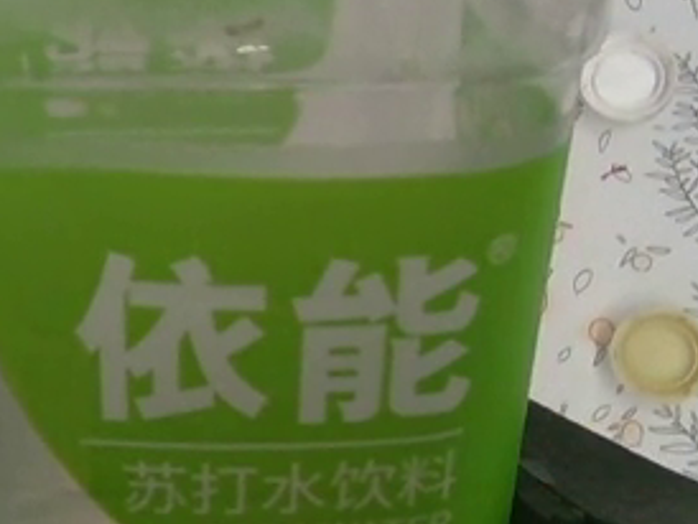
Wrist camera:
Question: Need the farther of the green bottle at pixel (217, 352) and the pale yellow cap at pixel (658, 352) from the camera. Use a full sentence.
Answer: Seen from the camera, of the green bottle at pixel (217, 352) and the pale yellow cap at pixel (658, 352) the further one is the pale yellow cap.

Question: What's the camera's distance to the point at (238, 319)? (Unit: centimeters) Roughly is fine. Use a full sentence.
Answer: From the viewpoint of this photo, the point at (238, 319) is 6 centimeters away.

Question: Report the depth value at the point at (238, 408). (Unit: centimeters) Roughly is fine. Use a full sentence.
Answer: The camera sees the point at (238, 408) at a depth of 7 centimeters.

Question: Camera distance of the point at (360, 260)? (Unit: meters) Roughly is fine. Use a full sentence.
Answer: From where the picture was taken, the point at (360, 260) is about 0.06 meters away.

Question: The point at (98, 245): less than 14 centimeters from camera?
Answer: Yes

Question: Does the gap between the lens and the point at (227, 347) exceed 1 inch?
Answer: Yes

